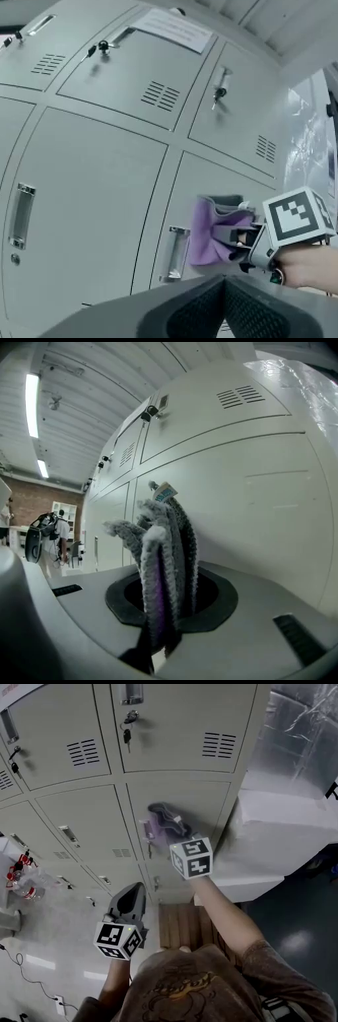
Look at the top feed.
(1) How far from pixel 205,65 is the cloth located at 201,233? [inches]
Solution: roughly 16.7 inches
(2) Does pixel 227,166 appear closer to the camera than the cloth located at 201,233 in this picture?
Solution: nope
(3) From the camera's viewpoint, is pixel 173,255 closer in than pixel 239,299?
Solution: nope
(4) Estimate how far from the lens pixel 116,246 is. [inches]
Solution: roughly 9.6 inches
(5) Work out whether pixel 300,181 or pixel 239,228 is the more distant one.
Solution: pixel 300,181
